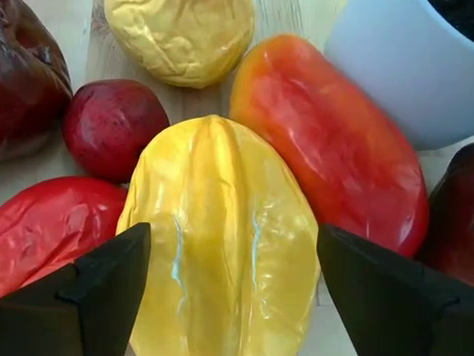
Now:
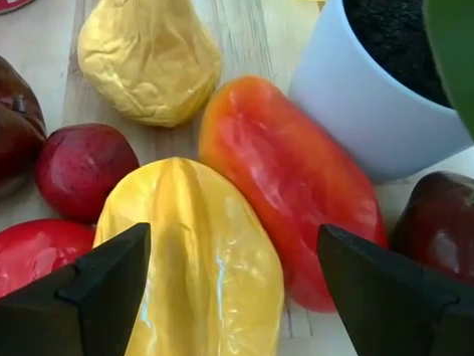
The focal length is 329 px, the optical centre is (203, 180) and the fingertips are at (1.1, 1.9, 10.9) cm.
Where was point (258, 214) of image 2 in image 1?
[297, 177]
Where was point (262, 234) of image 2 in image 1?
[301, 199]
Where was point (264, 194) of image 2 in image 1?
[303, 156]
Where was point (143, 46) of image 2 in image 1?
out of view
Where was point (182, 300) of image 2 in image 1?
[217, 261]
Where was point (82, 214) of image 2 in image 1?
[113, 172]
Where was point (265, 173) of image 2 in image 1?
[305, 134]
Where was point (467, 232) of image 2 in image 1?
out of view
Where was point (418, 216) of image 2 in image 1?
[459, 186]
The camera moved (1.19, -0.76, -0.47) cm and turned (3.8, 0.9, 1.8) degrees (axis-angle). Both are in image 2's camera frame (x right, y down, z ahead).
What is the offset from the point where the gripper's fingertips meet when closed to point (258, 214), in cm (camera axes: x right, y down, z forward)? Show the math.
In image 1: (297, 177)
Lens distortion: small
With the camera's turn undone = (297, 177) rotated by (-3.8, -0.9, -1.8) degrees = (292, 196)
Shift in x = 292 − 258 = 34 px
Pixels from centre = 292 − 203 = 89 px
Depth = (focal length × move right − pixels from centre × move ahead) ÷ shift = (329 × 1.19 − 89 × (-0.47)) ÷ 34 = (391.51 − (-41.83)) ÷ 34 = 433.34 ÷ 34 = 12.7 cm
Right of the camera = (x − centre x) × depth ÷ focal length = (258 − 203) × 12.7 ÷ 329 = 2.1 cm
Down from the camera = (y − centre y) × depth ÷ focal length = (214 − 180) × 12.7 ÷ 329 = 1.3 cm
Offset = (right, down, depth) − fingertips = (2.1, 1.3, 12.7) − (1.1, 1.9, 10.9) = (1.0, -0.6, 1.8) cm
Would the fingertips close on that exact spot? no
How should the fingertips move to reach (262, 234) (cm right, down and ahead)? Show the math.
In image 1: (301, 199)
Lens distortion: small
With the camera's turn undone = (301, 199) rotated by (-3.8, -0.9, -1.8) degrees = (297, 218)
Shift in x = 297 − 262 = 35 px
Pixels from centre = 297 − 203 = 94 px
Depth = (focal length × move right − pixels from centre × move ahead) ÷ shift = (329 × 1.19 − 94 × (-0.47)) ÷ 35 = (391.51 − (-44.18)) ÷ 35 = 435.69 ÷ 35 = 12.4 cm
Right of the camera = (x − centre x) × depth ÷ focal length = (262 − 203) × 12.4 ÷ 329 = 2.2 cm
Down from the camera = (y − centre y) × depth ÷ focal length = (234 − 180) × 12.4 ÷ 329 = 2.0 cm
Offset = (right, down, depth) − fingertips = (2.2, 2.0, 12.4) − (1.1, 1.9, 10.9) = (1.1, 0.1, 1.5) cm
Would the fingertips close on that exact spot? maybe
